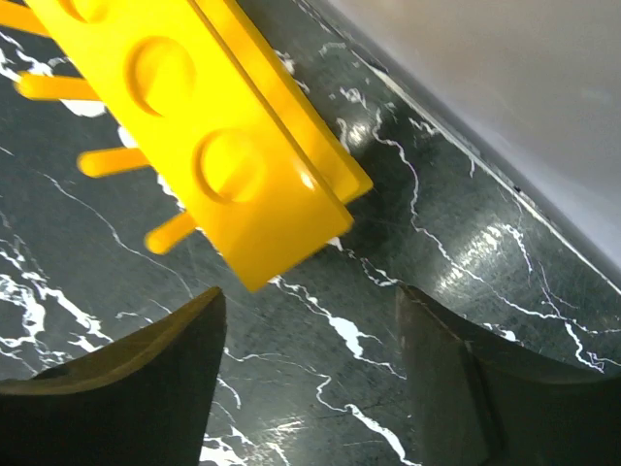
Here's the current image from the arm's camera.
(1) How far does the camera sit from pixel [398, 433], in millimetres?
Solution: 245 millimetres.
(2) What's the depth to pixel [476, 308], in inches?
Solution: 8.6 inches.
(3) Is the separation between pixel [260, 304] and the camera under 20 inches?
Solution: Yes.
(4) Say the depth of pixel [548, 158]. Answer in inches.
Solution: 7.7 inches.
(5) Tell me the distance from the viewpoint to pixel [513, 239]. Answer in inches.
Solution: 8.1 inches.
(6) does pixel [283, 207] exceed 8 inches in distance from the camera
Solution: No.
